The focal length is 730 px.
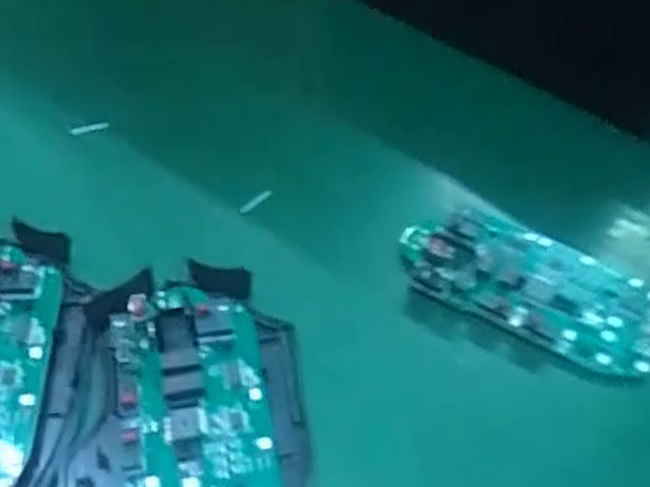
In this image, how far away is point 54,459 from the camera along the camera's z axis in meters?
0.230

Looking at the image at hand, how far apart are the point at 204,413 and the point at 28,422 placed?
56mm

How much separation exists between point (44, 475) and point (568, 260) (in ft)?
0.638

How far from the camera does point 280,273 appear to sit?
29.0 centimetres

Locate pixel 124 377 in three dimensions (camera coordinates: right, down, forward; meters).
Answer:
(-0.063, 0.043, 0.234)

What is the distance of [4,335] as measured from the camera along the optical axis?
25.0cm

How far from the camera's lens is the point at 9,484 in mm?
221

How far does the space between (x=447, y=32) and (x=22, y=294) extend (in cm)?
29.6

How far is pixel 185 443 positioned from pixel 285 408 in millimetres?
32

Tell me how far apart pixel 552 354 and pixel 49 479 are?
0.169 metres

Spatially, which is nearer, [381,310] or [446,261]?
[446,261]

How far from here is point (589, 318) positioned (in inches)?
10.14

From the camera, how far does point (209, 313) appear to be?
0.815 ft

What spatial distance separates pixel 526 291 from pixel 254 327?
0.099m

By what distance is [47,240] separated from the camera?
273 mm

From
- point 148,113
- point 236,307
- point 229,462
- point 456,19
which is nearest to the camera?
point 229,462

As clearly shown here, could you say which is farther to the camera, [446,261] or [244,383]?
[446,261]

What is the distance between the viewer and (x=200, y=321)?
0.812ft

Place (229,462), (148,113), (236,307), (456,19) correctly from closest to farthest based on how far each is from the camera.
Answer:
(229,462)
(236,307)
(456,19)
(148,113)

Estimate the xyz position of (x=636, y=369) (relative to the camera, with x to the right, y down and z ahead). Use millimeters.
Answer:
(106, 43, 244)

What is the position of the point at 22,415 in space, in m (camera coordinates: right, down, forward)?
(-0.095, 0.054, 0.234)

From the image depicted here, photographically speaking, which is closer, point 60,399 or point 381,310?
point 60,399

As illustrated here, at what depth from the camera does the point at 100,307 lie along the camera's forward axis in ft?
0.850
